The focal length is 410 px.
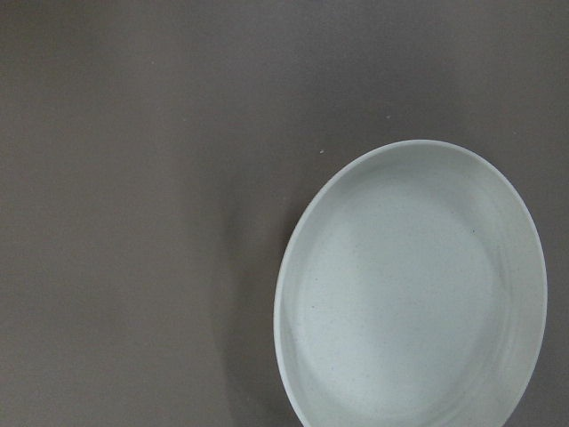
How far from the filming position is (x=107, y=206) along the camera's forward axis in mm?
202

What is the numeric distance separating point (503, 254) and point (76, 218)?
0.27 meters

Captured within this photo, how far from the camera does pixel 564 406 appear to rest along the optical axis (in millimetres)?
337

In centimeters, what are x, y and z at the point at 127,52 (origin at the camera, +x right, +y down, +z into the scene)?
(-7.8, -8.1, 20.6)

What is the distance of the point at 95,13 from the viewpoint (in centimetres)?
20.0

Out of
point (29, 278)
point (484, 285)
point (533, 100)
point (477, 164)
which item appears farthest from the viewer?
point (533, 100)

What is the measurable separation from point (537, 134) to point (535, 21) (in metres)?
0.09

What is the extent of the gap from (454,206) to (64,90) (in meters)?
0.24

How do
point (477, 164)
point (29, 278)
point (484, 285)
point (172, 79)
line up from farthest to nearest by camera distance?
1. point (484, 285)
2. point (477, 164)
3. point (172, 79)
4. point (29, 278)

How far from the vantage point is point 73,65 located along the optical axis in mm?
197

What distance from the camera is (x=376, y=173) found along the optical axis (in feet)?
0.82

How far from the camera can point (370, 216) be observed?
0.26 m

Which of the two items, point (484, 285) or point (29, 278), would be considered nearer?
point (29, 278)

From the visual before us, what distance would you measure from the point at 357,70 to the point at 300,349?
0.17 m

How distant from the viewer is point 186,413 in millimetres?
217

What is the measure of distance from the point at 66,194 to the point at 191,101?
7.7cm

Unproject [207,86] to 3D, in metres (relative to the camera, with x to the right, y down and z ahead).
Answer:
(-0.041, -0.069, 0.221)

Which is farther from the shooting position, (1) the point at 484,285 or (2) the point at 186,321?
(1) the point at 484,285

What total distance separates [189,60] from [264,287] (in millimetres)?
130

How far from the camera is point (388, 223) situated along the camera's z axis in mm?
262

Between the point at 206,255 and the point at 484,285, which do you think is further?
the point at 484,285

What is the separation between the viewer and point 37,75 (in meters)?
0.19

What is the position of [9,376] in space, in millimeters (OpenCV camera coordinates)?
(-125, 73, 186)
